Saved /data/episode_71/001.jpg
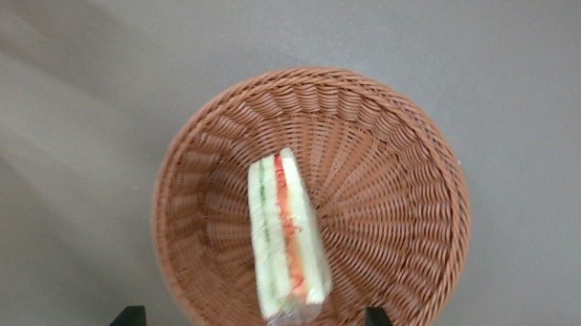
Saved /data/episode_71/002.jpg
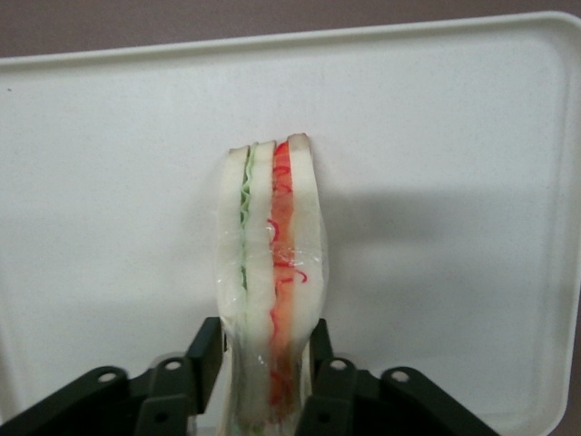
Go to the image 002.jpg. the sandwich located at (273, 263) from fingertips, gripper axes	right by 0 cm, up by 4 cm and back by 1 cm
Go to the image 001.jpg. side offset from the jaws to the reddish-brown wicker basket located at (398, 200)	right by 13 cm
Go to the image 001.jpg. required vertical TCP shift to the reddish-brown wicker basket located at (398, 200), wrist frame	up by 1 cm
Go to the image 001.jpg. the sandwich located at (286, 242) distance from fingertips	14 cm
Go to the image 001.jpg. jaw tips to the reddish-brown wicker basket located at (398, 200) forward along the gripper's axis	21 cm
